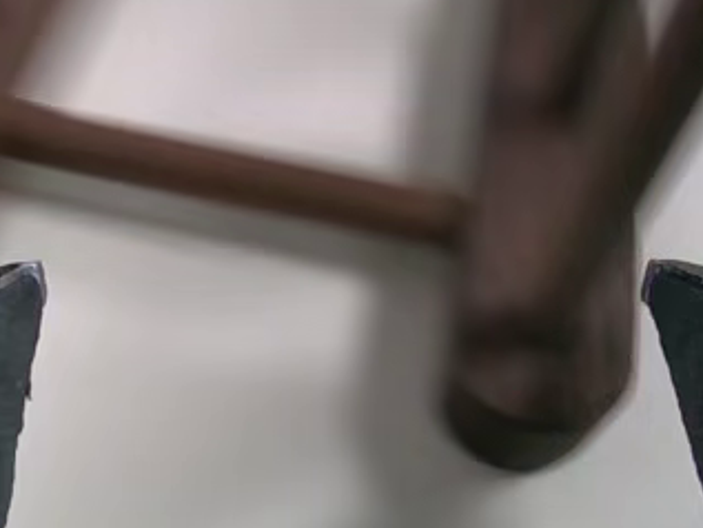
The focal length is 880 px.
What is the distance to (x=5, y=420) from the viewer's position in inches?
3.38

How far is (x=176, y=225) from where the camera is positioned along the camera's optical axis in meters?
0.142

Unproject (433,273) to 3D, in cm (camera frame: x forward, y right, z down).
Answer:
(14.1, 1.3, 0.2)

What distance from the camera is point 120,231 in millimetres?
140

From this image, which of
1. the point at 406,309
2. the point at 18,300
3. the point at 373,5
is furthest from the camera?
the point at 373,5

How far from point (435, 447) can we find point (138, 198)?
0.062 m

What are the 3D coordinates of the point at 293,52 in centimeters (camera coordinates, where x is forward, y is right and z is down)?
(16.4, -1.1, -4.0)

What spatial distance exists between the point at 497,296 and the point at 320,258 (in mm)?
29

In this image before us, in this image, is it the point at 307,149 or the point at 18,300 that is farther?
the point at 307,149

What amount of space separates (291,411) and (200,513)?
0.019 metres

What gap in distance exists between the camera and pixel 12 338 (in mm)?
89

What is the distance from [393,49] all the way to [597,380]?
7.3 cm

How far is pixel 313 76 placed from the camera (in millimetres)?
161

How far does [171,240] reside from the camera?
14.0cm

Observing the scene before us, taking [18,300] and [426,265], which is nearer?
[18,300]

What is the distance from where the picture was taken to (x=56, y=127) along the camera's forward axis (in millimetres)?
146

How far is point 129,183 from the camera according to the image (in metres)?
0.146

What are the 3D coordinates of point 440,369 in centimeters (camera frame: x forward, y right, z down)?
(13.3, 1.3, 1.6)

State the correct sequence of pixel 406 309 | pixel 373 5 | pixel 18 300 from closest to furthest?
1. pixel 18 300
2. pixel 406 309
3. pixel 373 5

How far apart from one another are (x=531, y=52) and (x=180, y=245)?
68 mm

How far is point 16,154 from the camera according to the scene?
0.146m

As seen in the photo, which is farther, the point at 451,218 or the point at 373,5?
the point at 373,5
